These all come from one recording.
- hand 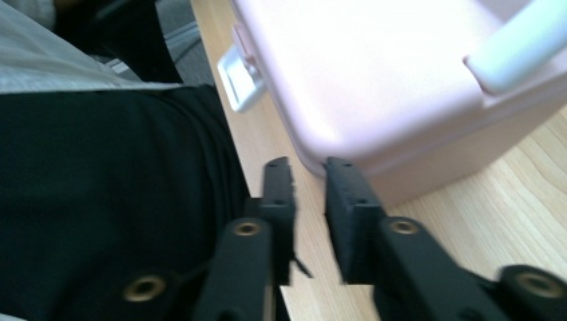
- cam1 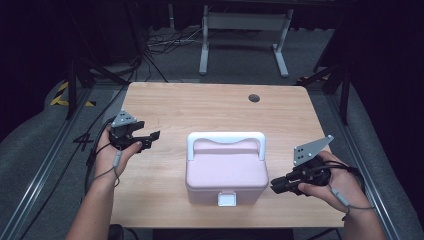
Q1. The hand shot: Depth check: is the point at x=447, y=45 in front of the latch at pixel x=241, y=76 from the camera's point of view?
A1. yes

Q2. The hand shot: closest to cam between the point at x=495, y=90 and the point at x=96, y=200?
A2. the point at x=495, y=90

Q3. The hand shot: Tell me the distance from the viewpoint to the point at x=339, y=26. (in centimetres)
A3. about 13.8 centimeters

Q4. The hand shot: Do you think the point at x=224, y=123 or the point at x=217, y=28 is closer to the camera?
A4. the point at x=224, y=123

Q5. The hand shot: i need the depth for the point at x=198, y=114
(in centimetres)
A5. about 33.2 centimeters

